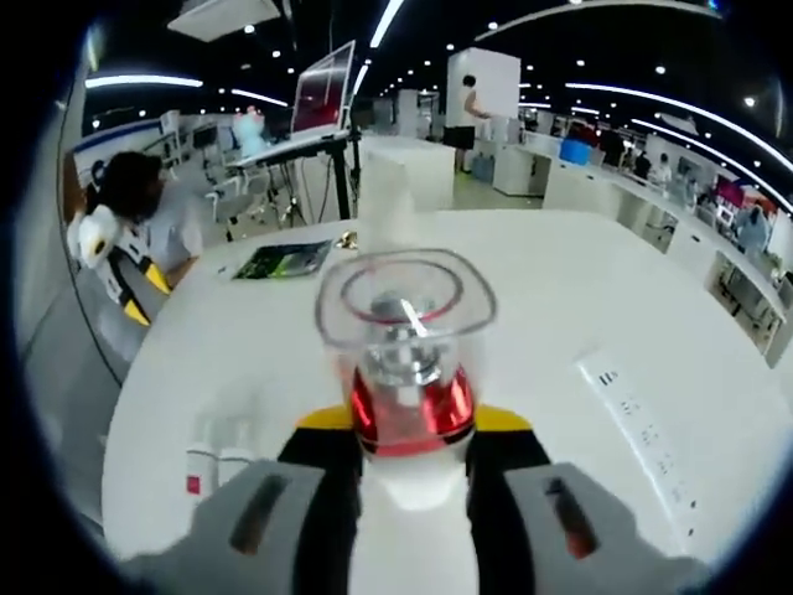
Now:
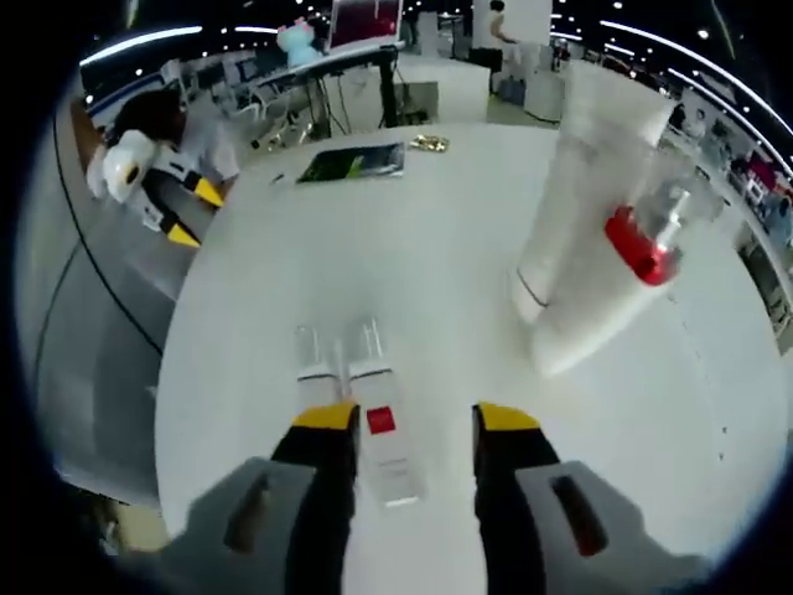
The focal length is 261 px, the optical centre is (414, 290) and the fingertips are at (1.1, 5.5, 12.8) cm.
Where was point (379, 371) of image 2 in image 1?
[237, 458]
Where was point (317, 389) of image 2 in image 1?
[199, 464]
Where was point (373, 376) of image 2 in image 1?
[234, 461]
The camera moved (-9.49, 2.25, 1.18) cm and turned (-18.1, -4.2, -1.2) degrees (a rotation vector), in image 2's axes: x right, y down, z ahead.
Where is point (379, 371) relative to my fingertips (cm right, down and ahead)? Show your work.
In image 1: (237, 458)
Lens distortion: too large to triangulate
Depth by eye ≈ 15.0 cm
Right of the camera ≈ -2.1 cm
Down from the camera ≈ 4.8 cm
From the fingertips = (right, down, depth) − fingertips = (-2.1, 4.8, 15.0) − (1.1, 5.5, 12.8) = (-3.2, -0.7, 2.2) cm
Is that point where the fingertips would close? no
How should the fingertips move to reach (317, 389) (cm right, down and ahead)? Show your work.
In image 1: (199, 464)
Lens distortion: too large to triangulate
Depth by eye ≈ 14.3 cm
Right of the camera ≈ -5.9 cm
Down from the camera ≈ 6.1 cm
From the fingertips = (right, down, depth) − fingertips = (-5.9, 6.1, 14.3) − (1.1, 5.5, 12.8) = (-7.0, 0.6, 1.5) cm
Is that point where the fingertips would close? no
